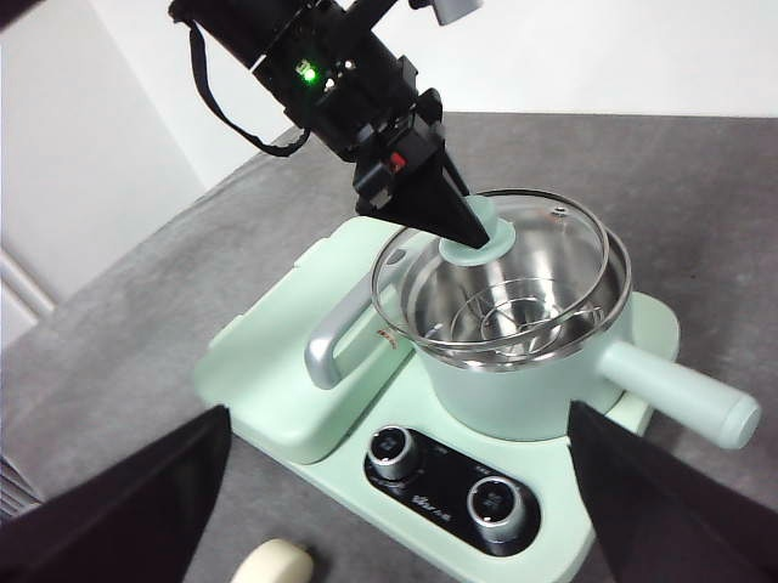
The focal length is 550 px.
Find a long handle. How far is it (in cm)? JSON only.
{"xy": [714, 409], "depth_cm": 28.4}
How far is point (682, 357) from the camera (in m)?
0.451
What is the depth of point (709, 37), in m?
0.635
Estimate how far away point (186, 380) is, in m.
0.621
